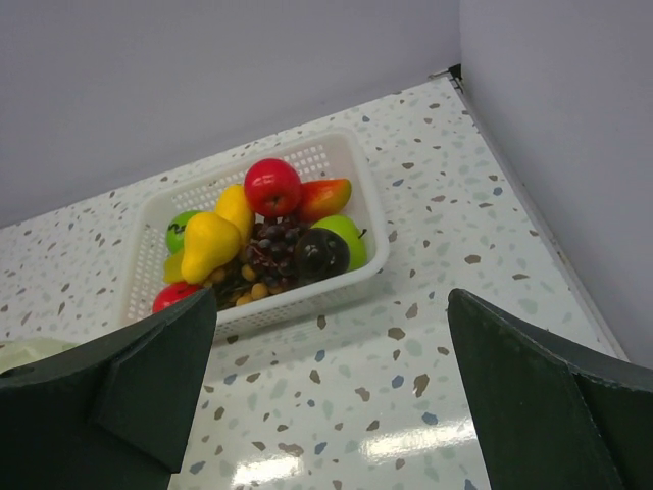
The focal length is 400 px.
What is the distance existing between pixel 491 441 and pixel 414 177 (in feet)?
1.767

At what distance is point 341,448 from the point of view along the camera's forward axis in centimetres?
42.1

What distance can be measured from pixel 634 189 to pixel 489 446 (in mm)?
353

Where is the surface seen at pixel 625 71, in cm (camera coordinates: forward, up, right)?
(32.8, 14.8, 24.1)

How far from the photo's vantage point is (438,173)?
23.85 inches

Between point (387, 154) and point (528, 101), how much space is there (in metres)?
0.222

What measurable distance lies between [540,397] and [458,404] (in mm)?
363

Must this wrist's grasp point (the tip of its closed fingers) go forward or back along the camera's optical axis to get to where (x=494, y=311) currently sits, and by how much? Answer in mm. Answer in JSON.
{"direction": "back", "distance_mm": 34}

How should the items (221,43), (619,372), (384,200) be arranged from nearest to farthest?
(619,372)
(384,200)
(221,43)

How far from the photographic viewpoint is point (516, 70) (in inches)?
20.79

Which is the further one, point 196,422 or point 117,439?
point 196,422

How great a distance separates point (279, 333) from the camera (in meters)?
0.526

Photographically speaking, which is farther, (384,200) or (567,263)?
(384,200)

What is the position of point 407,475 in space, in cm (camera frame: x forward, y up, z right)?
(38.9, -21.9, 7.1)

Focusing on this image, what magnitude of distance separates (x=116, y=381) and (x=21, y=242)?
98.1cm

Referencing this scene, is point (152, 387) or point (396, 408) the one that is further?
point (396, 408)

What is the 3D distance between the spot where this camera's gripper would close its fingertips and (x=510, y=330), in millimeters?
67

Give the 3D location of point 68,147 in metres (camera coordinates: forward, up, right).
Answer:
(0.798, 0.209, -0.534)

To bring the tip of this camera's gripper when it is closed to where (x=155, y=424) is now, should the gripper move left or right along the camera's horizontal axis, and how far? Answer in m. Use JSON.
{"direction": "left", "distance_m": 0.043}

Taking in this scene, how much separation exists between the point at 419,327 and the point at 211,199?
36.6 cm

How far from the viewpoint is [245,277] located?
518 millimetres

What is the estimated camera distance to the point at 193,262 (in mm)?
473

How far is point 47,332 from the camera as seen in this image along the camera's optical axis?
0.657m

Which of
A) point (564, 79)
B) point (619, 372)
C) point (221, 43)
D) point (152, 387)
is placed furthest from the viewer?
point (221, 43)

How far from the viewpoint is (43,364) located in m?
0.080

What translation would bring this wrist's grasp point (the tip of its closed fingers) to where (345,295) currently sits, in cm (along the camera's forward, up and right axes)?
(33.2, -3.5, 1.4)

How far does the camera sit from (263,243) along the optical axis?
1.573 feet
